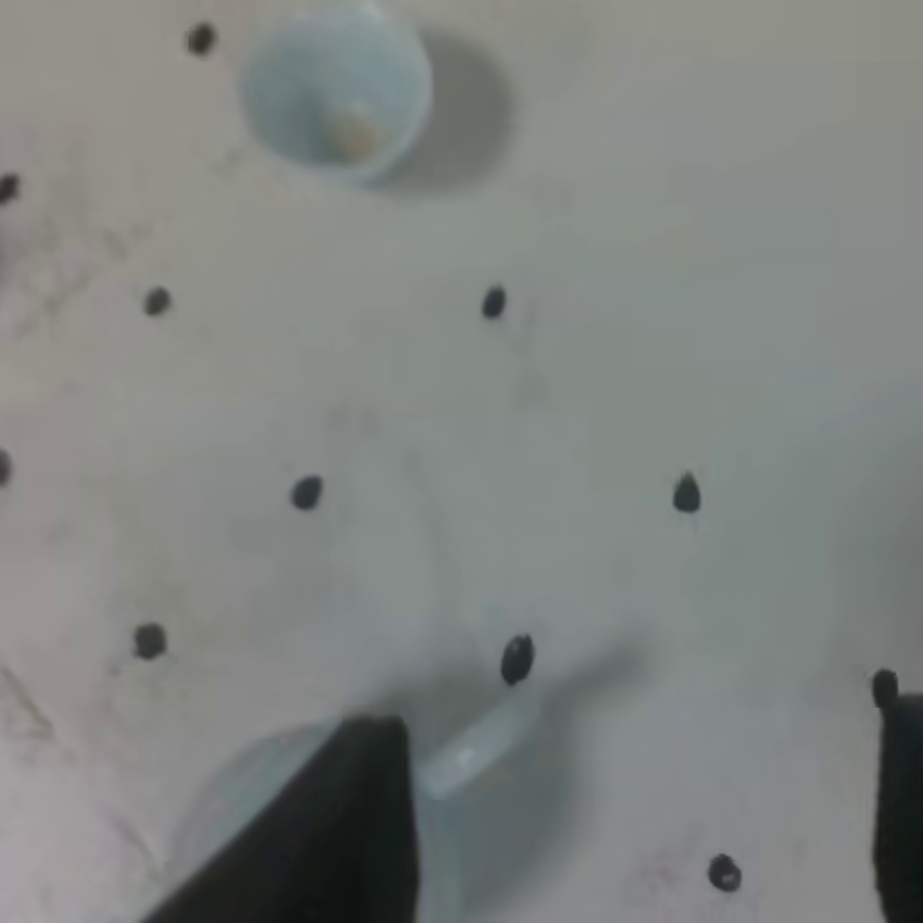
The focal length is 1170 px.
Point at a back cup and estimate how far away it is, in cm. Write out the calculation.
Location: (335, 87)
Opposite edges: (264, 41), (418, 135)
Span in the image = sqrt((418 - 264)^2 + (135 - 41)^2) = 180 px
Physical span: about 5.2 cm
Depth = focal length * physical span / span in the image = 1170 * 5.2 / 180 = 33.8 cm
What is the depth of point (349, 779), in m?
0.100
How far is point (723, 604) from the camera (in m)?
0.352
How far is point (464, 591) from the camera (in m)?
0.350
